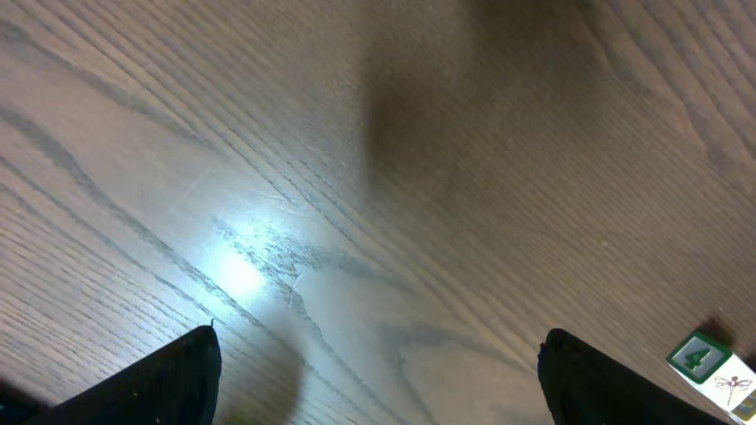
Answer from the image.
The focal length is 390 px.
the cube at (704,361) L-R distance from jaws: 211 millimeters right
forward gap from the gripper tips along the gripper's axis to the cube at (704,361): 109 millimeters
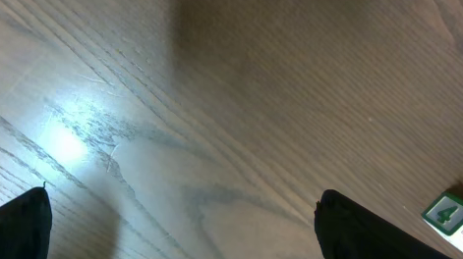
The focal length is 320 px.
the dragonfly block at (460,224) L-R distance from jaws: 210 millimeters right
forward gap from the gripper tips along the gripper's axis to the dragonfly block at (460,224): 102 millimeters
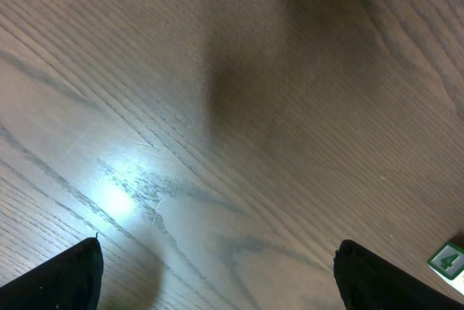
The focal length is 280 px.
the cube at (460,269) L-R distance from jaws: 210 millimeters right
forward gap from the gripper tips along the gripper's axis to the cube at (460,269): 102 millimeters
